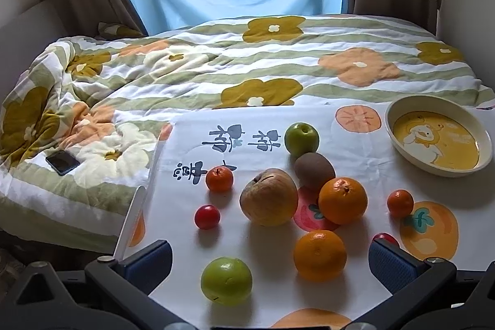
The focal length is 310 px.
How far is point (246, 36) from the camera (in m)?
1.251
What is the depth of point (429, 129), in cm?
49.2
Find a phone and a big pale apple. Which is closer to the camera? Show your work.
Phone: at (62, 162), depth: about 79.9 cm
Big pale apple: at (269, 197), depth: about 34.7 cm
Compare the depths: 34.7 < 79.9
Answer: big pale apple
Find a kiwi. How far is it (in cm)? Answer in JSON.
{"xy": [313, 170], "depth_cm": 41.4}
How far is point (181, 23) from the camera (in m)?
1.615
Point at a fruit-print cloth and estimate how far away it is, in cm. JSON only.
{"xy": [358, 142], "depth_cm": 48.8}
